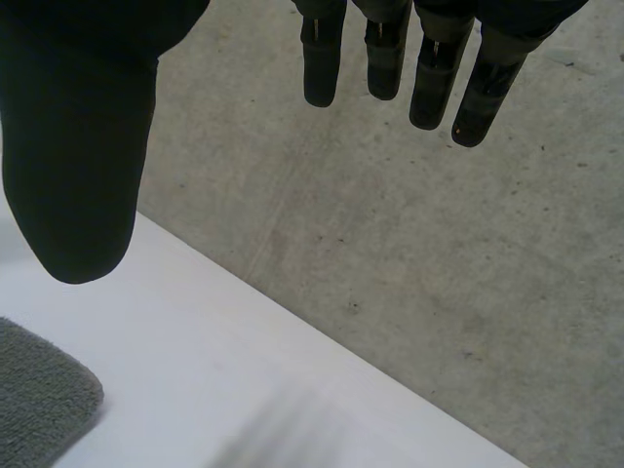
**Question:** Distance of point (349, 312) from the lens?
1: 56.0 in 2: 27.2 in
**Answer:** 2

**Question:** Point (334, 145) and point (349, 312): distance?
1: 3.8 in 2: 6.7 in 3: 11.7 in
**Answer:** 3

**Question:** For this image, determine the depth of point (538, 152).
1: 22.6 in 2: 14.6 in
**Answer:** 1

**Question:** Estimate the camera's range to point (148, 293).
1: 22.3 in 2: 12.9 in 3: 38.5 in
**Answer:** 1

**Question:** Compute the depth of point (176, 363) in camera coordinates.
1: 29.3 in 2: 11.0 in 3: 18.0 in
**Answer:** 3

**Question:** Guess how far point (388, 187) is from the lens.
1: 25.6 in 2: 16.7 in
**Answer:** 1

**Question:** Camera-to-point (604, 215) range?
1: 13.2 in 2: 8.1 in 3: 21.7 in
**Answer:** 3

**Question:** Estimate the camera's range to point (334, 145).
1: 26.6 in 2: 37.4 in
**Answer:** 1

